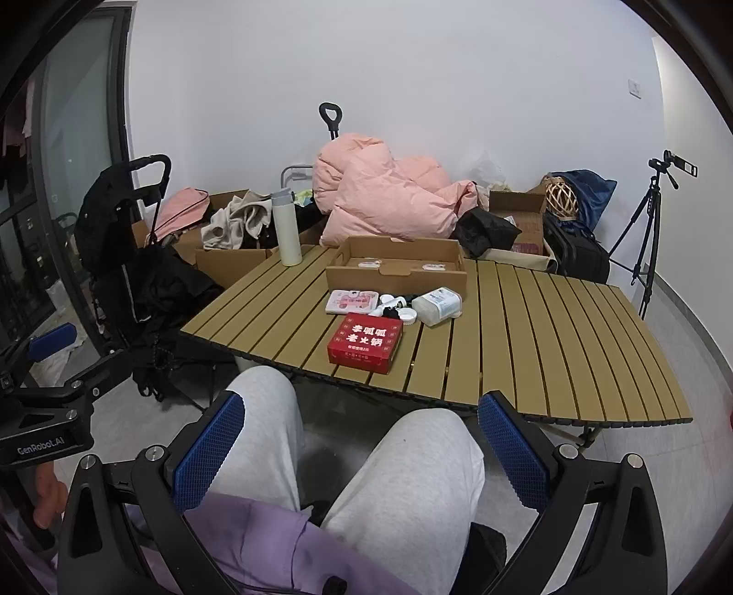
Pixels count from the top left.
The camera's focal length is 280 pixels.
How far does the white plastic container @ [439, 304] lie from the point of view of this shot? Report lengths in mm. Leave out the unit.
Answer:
510
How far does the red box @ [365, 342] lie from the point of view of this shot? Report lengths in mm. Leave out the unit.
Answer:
460
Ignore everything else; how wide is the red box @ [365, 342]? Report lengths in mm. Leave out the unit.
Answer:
107
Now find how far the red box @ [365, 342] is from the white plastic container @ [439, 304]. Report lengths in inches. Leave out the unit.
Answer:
6
